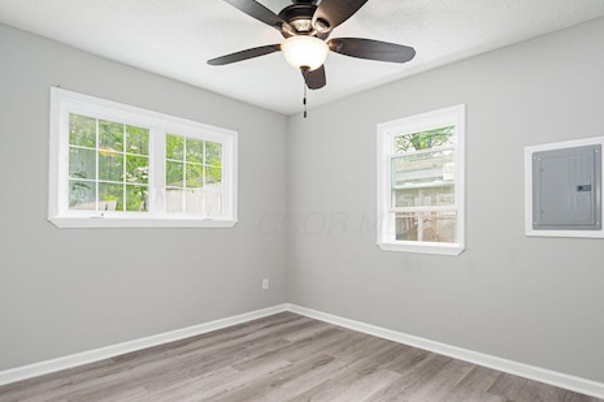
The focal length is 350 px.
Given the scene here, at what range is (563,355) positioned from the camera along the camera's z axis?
2.26 metres

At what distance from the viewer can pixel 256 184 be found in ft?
14.3

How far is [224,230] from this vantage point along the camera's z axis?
403 centimetres

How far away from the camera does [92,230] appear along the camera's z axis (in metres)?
3.16

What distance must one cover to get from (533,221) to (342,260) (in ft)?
6.58

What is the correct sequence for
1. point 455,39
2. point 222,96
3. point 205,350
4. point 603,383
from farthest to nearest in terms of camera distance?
point 222,96 → point 205,350 → point 455,39 → point 603,383

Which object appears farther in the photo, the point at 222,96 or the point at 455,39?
the point at 222,96

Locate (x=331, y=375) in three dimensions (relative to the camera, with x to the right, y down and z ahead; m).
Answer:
(0.24, 1.35, 2.63)

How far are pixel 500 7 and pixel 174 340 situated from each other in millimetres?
3860

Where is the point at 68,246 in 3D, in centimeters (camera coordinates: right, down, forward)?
(-185, 38, 302)

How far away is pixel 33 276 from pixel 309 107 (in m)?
3.11

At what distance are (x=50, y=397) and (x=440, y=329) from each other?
9.75ft

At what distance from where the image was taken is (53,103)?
3012mm

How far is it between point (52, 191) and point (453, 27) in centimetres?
326

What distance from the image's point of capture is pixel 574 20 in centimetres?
231

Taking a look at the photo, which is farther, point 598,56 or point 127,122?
point 127,122

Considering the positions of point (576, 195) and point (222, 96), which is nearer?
point (576, 195)

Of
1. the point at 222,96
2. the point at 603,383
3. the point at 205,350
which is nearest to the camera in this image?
the point at 603,383

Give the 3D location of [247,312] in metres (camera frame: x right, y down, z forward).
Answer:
(-0.61, 1.32, 4.14)

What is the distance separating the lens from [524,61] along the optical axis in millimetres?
2608

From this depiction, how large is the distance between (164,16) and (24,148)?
144cm

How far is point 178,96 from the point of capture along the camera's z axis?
374 cm

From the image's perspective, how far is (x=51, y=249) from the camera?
295cm
